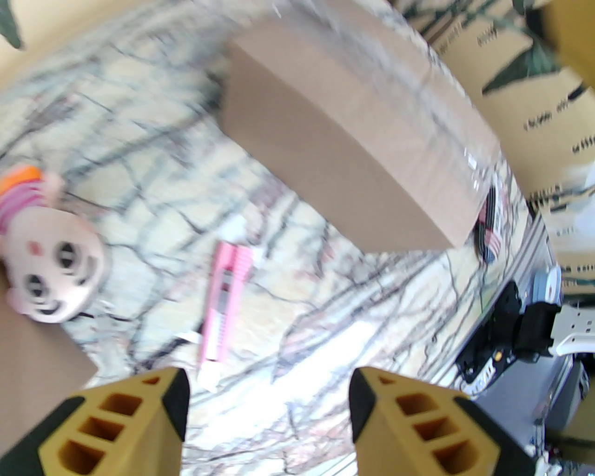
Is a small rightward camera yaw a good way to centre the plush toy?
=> No.
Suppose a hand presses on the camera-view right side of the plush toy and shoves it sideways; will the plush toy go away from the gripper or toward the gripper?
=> Away from the gripper.
